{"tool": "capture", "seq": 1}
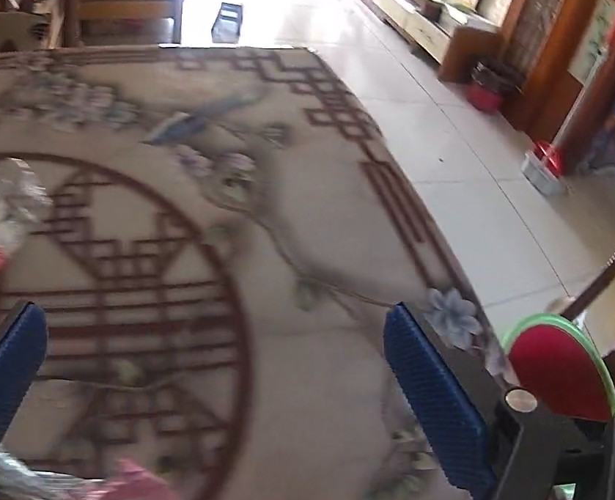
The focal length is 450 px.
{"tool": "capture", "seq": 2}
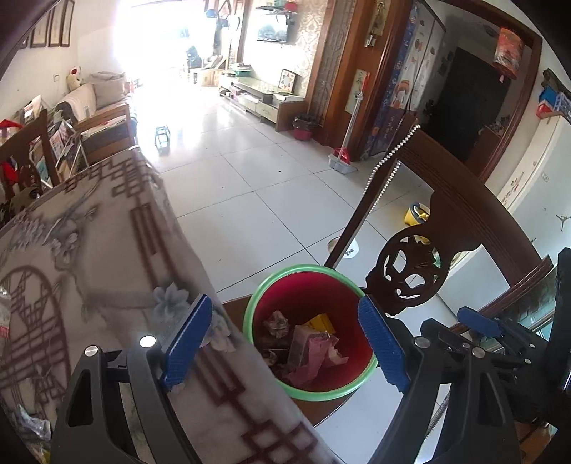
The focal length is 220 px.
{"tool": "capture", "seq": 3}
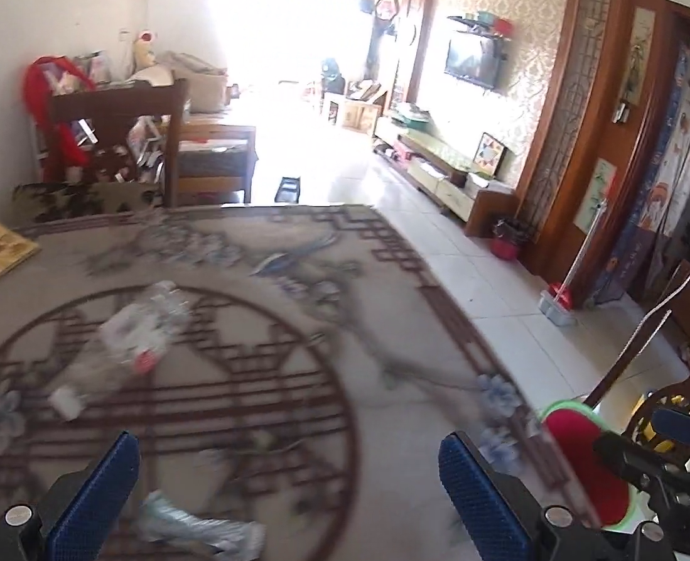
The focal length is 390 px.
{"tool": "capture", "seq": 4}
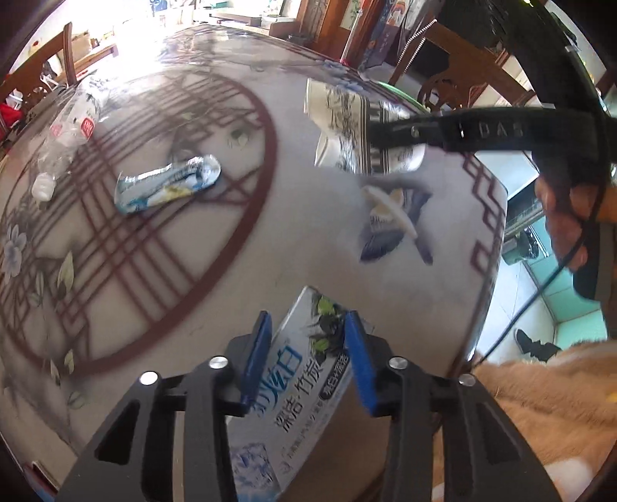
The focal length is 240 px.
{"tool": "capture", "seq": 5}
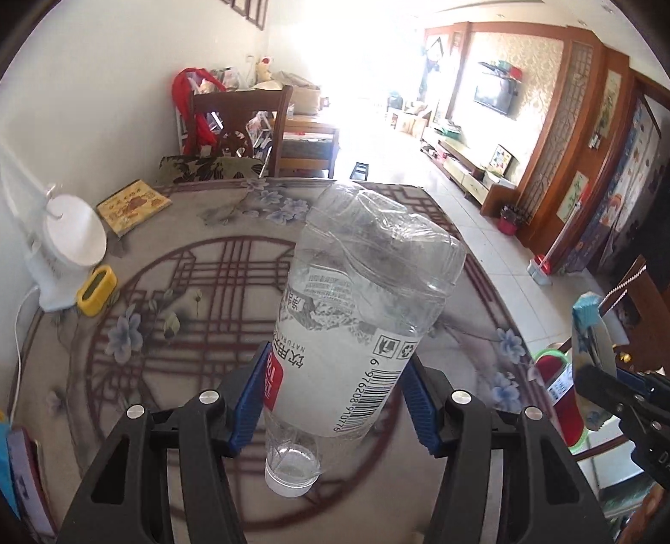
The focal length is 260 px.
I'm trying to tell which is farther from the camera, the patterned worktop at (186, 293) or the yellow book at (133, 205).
yellow book

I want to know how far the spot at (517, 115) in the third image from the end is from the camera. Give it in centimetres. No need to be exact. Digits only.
255

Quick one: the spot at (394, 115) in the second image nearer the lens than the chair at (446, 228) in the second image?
No

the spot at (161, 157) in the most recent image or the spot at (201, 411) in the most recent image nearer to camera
spot at (201, 411) in the most recent image

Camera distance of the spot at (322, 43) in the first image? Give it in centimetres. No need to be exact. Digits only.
240

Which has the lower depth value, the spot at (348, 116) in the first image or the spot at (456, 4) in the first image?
spot at (348, 116) in the first image

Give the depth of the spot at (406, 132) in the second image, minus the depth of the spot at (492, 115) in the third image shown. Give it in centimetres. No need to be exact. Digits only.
-247

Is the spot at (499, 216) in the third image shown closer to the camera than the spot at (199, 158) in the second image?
No

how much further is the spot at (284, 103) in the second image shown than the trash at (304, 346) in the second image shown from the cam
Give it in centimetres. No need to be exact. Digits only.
165

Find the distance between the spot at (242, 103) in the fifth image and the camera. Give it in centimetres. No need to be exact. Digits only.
77

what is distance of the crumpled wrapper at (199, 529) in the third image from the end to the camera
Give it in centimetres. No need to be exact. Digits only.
22

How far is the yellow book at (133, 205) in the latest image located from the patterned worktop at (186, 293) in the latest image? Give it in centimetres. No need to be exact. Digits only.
35

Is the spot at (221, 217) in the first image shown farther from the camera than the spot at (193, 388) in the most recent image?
Yes

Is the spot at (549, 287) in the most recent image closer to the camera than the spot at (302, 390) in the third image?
No

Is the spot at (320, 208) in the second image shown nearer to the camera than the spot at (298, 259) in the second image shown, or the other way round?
spot at (298, 259) in the second image shown

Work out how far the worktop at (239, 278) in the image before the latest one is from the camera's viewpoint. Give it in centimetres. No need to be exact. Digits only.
16

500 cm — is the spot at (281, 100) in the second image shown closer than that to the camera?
Yes

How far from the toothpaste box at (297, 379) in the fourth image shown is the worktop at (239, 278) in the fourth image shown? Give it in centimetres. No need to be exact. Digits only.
8

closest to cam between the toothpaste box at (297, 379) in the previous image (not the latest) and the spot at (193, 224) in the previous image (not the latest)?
toothpaste box at (297, 379) in the previous image (not the latest)

